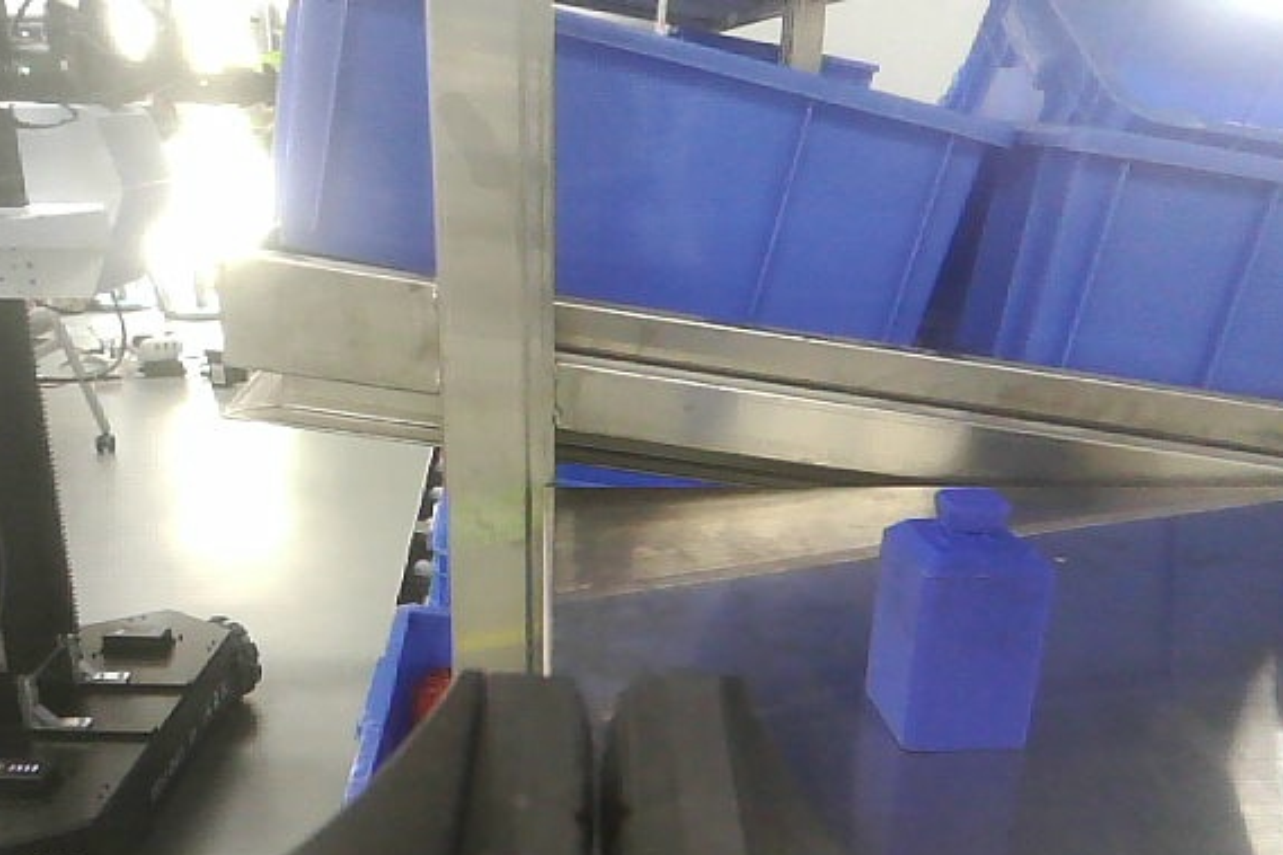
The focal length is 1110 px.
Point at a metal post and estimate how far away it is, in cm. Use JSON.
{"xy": [490, 46], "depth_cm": 56.0}
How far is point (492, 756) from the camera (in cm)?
9.6
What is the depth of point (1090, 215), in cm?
69.6
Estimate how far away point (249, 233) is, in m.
0.675
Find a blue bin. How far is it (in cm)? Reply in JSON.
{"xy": [1142, 258], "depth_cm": 70.8}
